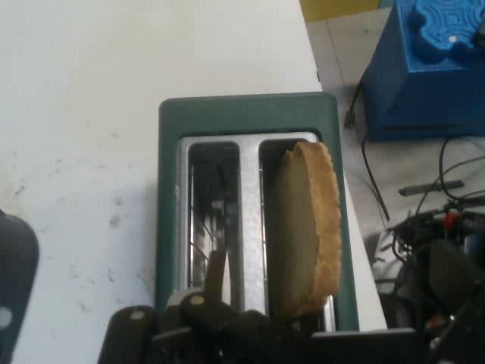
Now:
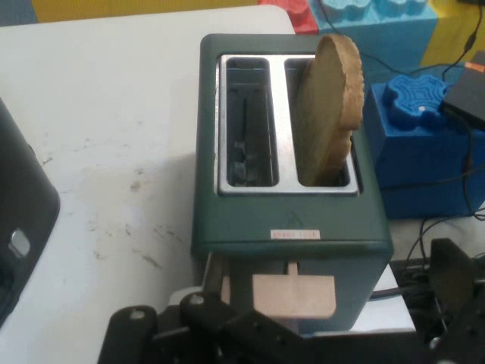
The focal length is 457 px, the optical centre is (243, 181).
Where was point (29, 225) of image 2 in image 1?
[6, 295]
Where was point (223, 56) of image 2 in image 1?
[184, 139]
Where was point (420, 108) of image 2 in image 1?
[450, 39]
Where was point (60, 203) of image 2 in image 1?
[38, 247]
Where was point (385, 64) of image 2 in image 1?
out of view
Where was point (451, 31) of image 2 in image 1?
out of view
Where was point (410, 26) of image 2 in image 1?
out of view
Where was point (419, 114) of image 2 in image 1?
[448, 46]
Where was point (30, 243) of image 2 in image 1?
[11, 311]
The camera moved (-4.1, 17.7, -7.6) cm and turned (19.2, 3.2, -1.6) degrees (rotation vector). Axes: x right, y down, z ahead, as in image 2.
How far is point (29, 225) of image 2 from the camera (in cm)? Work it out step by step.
In image 1: (6, 295)
Lens distortion: small
Without the rotation = (6, 295) rotated by (-19.2, -3.2, 1.6) degrees = (-75, 479)
Shift in y = 479 - 225 = 254 px
Pixels from centre = 479 - 181 = 298 px
Depth = (focal length * move down - pixels from centre * move ahead) / shift = (457 * 17.7 - 298 * (-7.6)) / 254 = (8088.9 - (-2264.8)) / 254 = 10353.7 / 254 = 40.8 cm
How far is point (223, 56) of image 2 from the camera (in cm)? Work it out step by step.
In image 1: (184, 139)
Lens distortion: small
Without the rotation = (184, 139) rotated by (-19.2, -3.2, 1.6) degrees = (155, 293)
Shift in y = 293 - 56 = 237 px
Pixels from centre = 293 - 181 = 112 px
Depth = (focal length * move down - pixels from centre * move ahead) / shift = (457 * 17.7 - 112 * (-7.6)) / 237 = (8088.9 - (-851.2)) / 237 = 8940.1 / 237 = 37.7 cm
